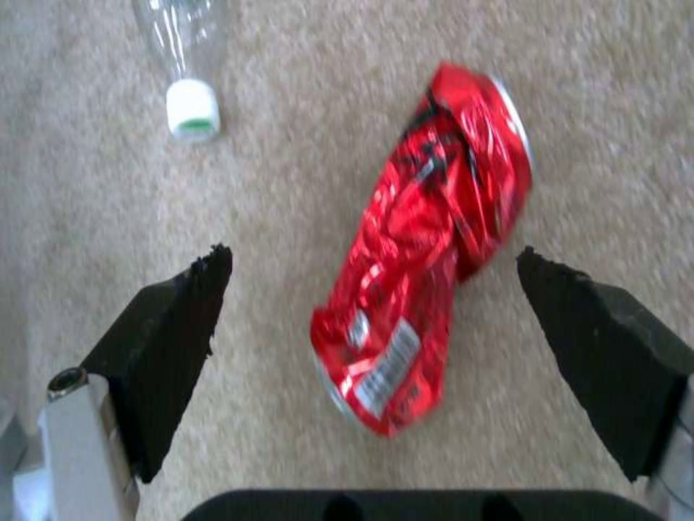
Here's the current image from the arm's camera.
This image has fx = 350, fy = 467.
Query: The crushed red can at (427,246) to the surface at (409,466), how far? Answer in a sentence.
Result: The distance separating the crushed red can at (427,246) and the surface at (409,466) is roughly 89 mm.
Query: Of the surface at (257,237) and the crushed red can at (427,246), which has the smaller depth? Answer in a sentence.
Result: Between the surface at (257,237) and the crushed red can at (427,246), the lens is nearest to the crushed red can at (427,246).
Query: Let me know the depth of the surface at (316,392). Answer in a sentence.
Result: In camera coordinates, the surface at (316,392) has a depth of 203 mm.
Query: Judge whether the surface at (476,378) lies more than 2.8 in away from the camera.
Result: Yes.
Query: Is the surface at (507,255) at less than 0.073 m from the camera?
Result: No.
